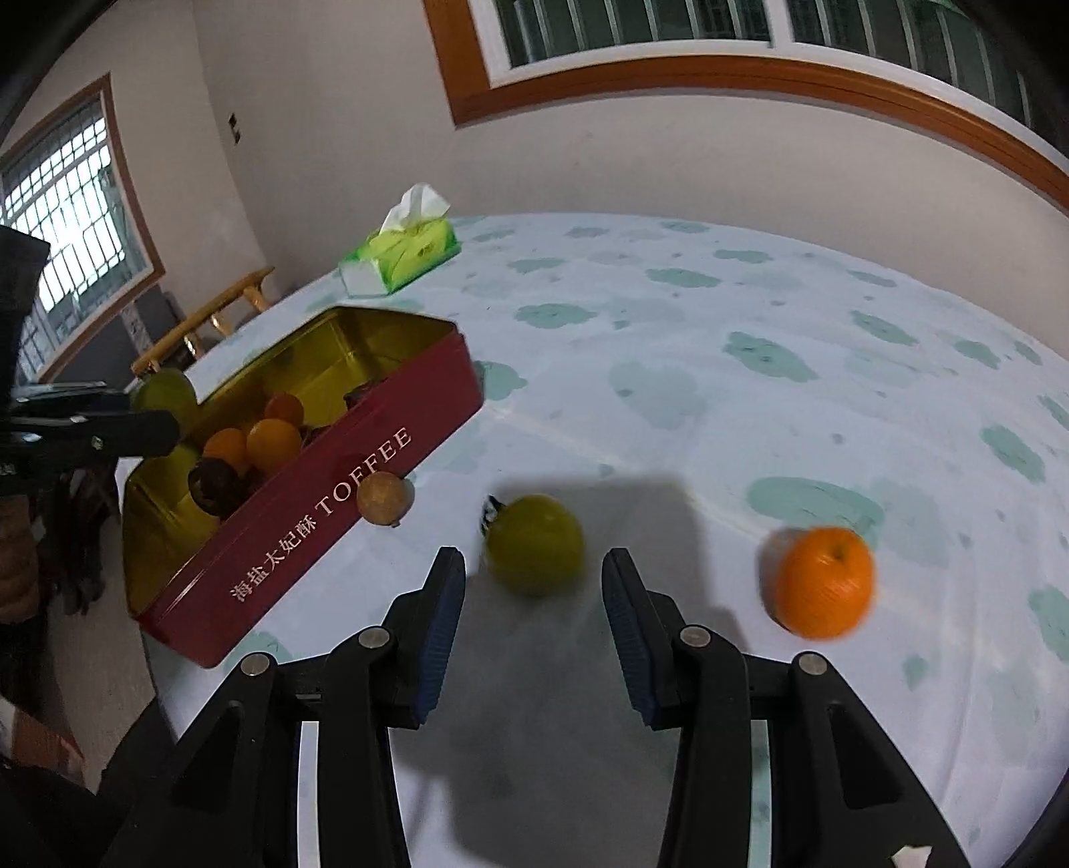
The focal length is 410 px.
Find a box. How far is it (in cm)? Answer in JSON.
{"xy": [202, 579], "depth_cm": 13.0}
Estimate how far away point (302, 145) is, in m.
1.141
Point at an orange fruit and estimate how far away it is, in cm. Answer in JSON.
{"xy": [826, 579], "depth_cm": 9.9}
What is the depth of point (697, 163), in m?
0.553
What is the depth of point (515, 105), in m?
0.652
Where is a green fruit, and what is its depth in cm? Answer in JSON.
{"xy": [532, 537], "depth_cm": 13.5}
